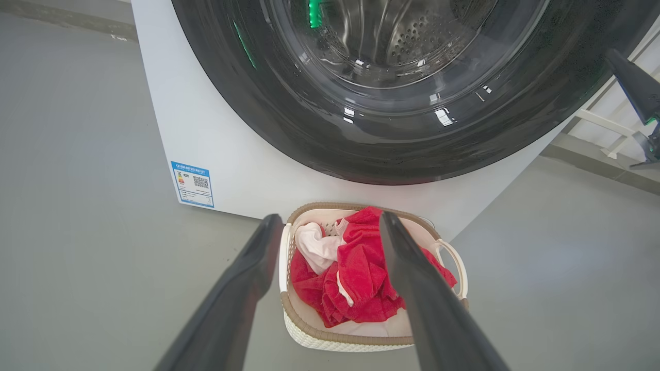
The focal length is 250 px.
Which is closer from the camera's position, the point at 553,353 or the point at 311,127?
the point at 311,127

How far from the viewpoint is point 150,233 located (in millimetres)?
454

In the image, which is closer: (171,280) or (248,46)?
(248,46)

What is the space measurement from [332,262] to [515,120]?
347 millimetres

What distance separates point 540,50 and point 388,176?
240 mm

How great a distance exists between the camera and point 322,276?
430 millimetres

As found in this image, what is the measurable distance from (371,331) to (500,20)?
464mm

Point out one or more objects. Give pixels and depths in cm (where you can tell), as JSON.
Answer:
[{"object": "washing machine door", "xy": [402, 149]}, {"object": "blue label sticker", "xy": [193, 184]}, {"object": "white washing machine", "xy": [231, 170]}, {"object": "basket", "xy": [350, 337], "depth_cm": 30.8}]

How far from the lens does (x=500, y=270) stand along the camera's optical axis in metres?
0.631

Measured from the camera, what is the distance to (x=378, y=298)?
389 millimetres

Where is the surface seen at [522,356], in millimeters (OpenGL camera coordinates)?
(388, -357, -478)

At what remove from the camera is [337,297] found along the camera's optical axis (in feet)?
1.267

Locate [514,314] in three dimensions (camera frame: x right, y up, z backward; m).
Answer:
(0.421, -0.306, -0.548)

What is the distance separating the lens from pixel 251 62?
12.21 inches

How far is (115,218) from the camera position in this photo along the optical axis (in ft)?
1.484

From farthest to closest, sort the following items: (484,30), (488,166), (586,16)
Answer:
(488,166) → (484,30) → (586,16)

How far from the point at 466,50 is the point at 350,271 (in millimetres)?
351

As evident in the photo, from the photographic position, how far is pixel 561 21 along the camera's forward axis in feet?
0.844
